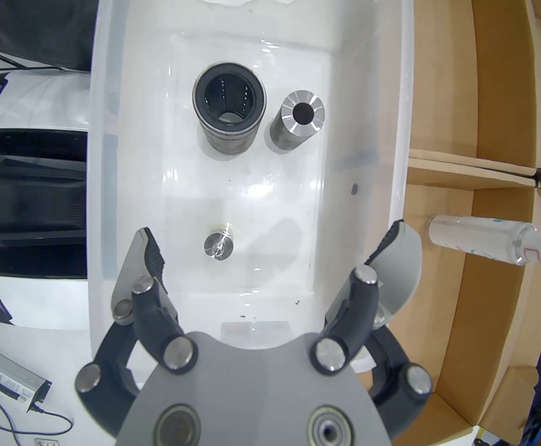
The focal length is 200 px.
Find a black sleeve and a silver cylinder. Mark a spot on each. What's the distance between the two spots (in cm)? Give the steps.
Black sleeve: at (228, 114), depth ≈ 19.6 cm
Silver cylinder: at (296, 120), depth ≈ 17.4 cm
Difference in the image plane ≈ 6.5 cm
Depth difference = 19.6 - 17.4 = 2.2 cm
Total distance = √(difference in the image plane² + depth difference²) = √(6.5² + 2.2²) = 6.9 cm
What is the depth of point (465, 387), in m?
0.24
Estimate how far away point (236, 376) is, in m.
0.05
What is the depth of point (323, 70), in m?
0.22
